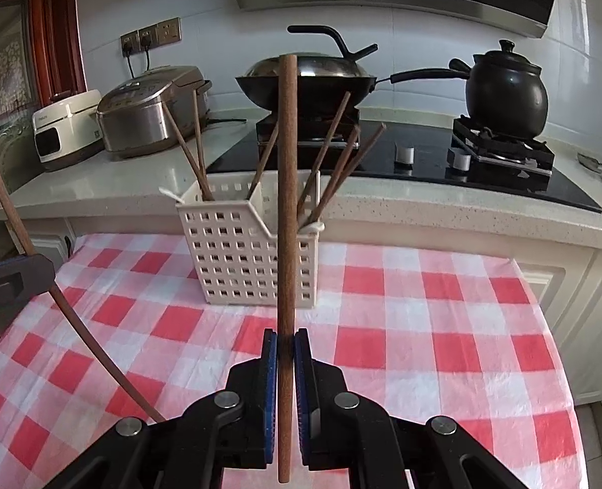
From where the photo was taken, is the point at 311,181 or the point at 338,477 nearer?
the point at 338,477

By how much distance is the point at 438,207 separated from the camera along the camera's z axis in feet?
1.332

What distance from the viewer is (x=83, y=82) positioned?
0.919 meters

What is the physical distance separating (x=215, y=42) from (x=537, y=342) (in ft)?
3.627

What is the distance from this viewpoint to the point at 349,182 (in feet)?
1.521

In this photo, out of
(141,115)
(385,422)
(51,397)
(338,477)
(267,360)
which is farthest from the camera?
(141,115)

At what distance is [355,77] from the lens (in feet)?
1.682

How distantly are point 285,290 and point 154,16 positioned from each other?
116.5 cm

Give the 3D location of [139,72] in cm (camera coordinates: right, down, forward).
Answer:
(-57.5, -64.1, 90.3)

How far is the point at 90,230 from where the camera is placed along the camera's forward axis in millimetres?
576

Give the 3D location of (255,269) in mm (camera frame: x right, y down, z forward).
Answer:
(-51, 28, 347)

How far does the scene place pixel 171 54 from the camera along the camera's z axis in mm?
867

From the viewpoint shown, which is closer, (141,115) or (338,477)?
(338,477)

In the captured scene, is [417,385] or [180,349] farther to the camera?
[180,349]

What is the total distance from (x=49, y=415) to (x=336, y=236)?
0.475 metres

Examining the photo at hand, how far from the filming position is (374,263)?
449 millimetres

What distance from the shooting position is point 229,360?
12.33 inches

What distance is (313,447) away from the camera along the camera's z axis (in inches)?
2.61

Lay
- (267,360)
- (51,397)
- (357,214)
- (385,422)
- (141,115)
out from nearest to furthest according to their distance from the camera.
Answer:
(385,422), (267,360), (51,397), (357,214), (141,115)

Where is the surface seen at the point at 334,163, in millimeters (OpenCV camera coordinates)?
(57, -138, 522)

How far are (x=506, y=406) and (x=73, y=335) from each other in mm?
542

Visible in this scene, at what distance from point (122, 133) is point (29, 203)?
0.308 meters

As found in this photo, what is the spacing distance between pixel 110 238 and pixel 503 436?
0.707 metres
